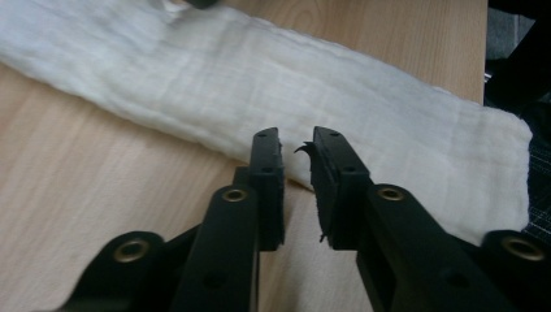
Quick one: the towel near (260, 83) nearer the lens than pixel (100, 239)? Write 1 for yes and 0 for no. 0
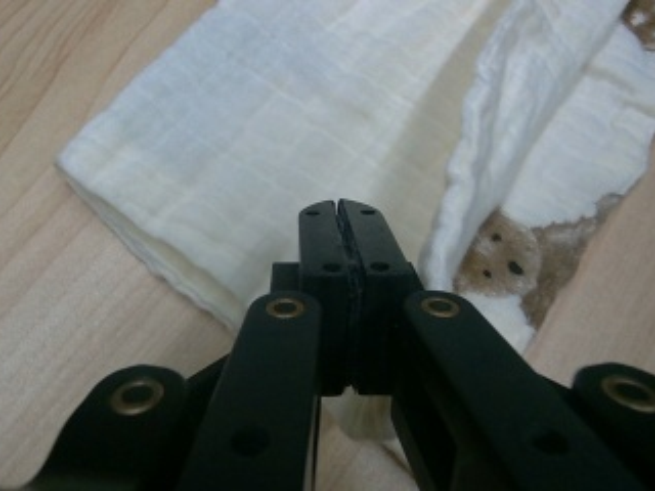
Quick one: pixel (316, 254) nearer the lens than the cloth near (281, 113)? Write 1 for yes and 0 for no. 1
